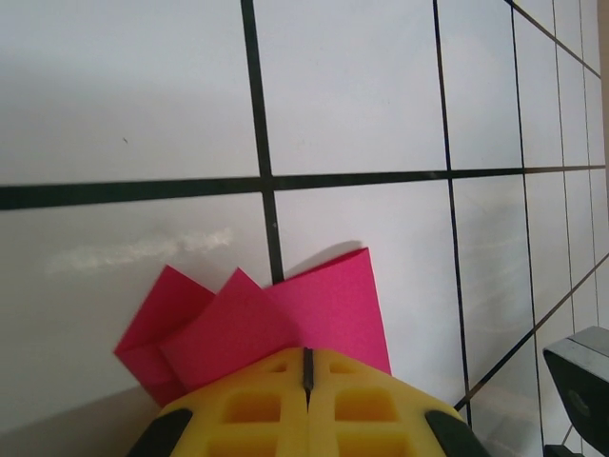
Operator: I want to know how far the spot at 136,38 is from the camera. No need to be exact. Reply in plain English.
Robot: From the lens, the spot at 136,38 is about 73 millimeters away.
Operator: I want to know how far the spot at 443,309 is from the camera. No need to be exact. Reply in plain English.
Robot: From the lens, the spot at 443,309 is about 156 millimeters away.
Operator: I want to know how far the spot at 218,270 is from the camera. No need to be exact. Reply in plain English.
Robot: From the lens, the spot at 218,270 is about 85 millimeters away.
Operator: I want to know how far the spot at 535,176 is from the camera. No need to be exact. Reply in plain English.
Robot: From the lens, the spot at 535,176 is about 247 millimeters away.
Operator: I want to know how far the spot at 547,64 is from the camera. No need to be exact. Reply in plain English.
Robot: From the lens, the spot at 547,64 is about 276 millimeters away.
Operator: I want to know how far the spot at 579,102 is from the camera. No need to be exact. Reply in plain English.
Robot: From the lens, the spot at 579,102 is about 342 millimeters away.
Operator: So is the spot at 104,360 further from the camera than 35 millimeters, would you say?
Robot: yep
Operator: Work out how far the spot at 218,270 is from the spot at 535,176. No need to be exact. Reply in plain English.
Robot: The distance from the spot at 218,270 to the spot at 535,176 is 241 millimeters.
